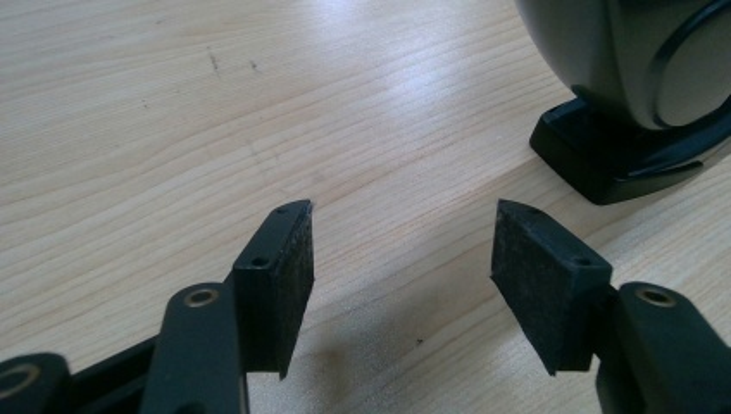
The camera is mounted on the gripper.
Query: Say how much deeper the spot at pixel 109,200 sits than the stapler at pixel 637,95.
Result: It's 6.3 cm farther away.
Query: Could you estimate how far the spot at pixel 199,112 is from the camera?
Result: Roughly 19.8 cm.
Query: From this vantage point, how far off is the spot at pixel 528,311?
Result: The camera is 8.6 cm from the spot at pixel 528,311.
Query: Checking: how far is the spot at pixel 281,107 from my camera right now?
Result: The depth is 19.7 cm.
